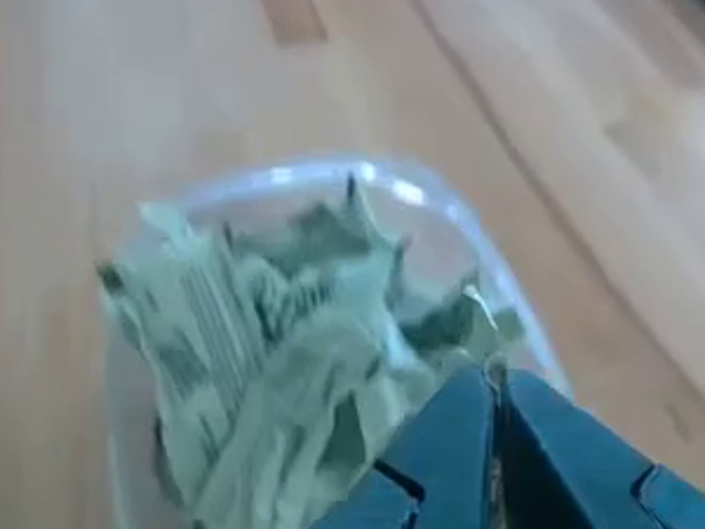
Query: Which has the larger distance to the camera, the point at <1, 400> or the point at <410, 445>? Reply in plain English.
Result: Of the point at <1, 400> and the point at <410, 445>, the more distant from the viewpoint is the point at <1, 400>.
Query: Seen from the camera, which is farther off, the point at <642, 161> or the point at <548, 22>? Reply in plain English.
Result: Out of the point at <642, 161> and the point at <548, 22>, the one further from the camera is the point at <548, 22>.
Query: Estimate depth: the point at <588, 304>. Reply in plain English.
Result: The camera is separated from the point at <588, 304> by 0.243 metres.
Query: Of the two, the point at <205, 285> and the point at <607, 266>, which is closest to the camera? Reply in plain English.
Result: The nearer to the camera, of the point at <205, 285> and the point at <607, 266>, is the point at <205, 285>.
